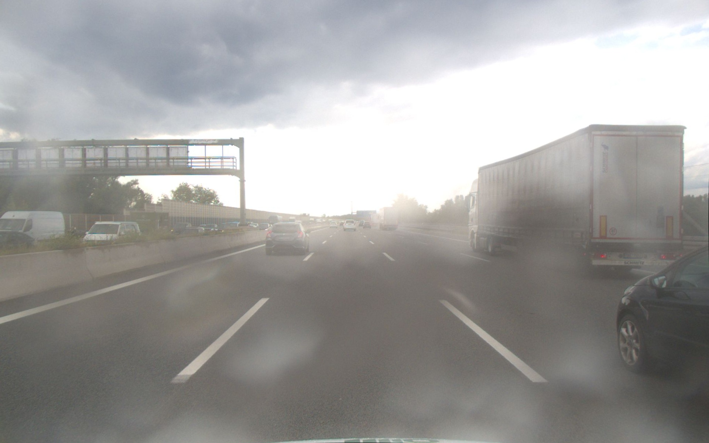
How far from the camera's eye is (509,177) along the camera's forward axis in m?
24.4

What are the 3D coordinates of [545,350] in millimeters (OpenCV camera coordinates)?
(2215, 1517, 7127)

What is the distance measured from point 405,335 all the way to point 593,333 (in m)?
2.58

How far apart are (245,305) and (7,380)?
524 centimetres

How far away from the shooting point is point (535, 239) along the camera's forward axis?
68.2 ft

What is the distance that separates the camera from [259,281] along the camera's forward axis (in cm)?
1495

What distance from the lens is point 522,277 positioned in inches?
643

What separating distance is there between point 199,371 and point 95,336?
2.58m

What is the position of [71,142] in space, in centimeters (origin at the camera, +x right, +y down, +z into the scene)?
(-2471, -613, 5103)

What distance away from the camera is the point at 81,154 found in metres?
51.2

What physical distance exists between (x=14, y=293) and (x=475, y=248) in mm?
22935

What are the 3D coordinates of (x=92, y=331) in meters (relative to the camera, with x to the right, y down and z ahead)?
(-3.65, 1.47, 8.13)

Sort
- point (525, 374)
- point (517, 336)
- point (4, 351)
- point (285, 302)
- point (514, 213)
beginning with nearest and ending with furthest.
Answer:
point (525, 374), point (4, 351), point (517, 336), point (285, 302), point (514, 213)

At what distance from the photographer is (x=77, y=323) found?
8878mm

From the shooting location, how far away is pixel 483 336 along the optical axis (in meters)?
7.94

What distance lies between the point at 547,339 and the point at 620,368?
1.46m

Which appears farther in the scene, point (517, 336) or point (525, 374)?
point (517, 336)

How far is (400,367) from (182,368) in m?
2.27

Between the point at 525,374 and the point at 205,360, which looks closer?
the point at 525,374

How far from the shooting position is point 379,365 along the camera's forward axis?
640 centimetres

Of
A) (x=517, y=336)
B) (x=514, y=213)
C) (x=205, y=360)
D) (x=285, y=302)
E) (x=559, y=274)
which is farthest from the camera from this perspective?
(x=514, y=213)

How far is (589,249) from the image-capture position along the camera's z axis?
1603 centimetres

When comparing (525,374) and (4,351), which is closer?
(525,374)
